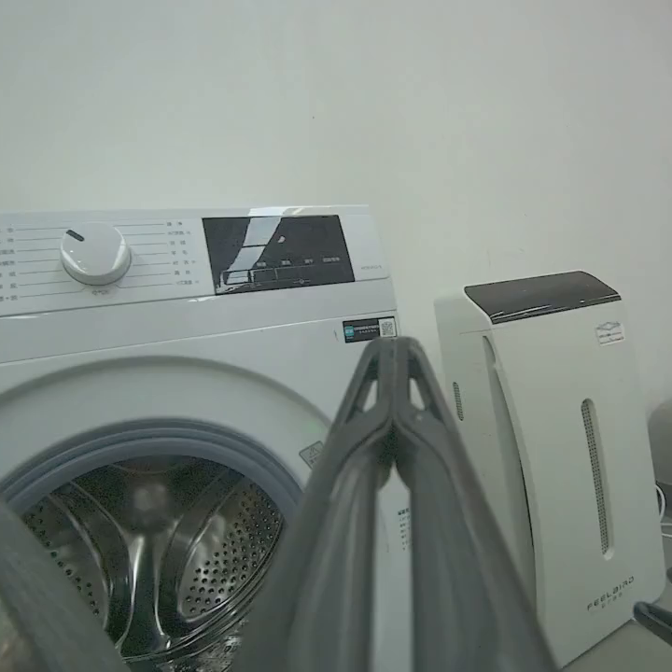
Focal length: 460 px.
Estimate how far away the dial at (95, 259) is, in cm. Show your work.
Real size ≈ 5.9 cm
Edge pixels: (95, 222), (95, 286)
Size in pixels = 286 − 222 = 64 px
Distance = focal length × real size ÷ size in pixels = 460 × 5.9 ÷ 64 = 42.4 cm
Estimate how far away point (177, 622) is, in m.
0.750
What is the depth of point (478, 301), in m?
0.867
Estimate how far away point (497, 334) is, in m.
0.815
